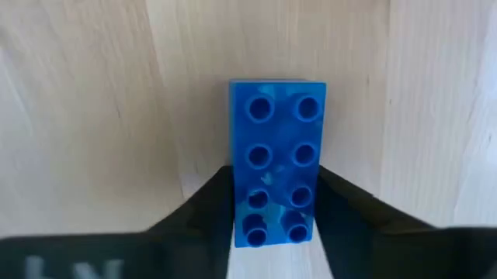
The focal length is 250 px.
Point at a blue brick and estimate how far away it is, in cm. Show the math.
Location: (276, 158)
Edges: (278, 80), (278, 244)
Span in pixels = 244 - 80 = 164 px
True span ≈ 6.3 cm
Depth = focal length · true span / span in pixels = 250 · 6.3 / 164 = 9.6 cm
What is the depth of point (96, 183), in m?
0.100
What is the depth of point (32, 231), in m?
0.103
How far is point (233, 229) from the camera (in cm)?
10.2
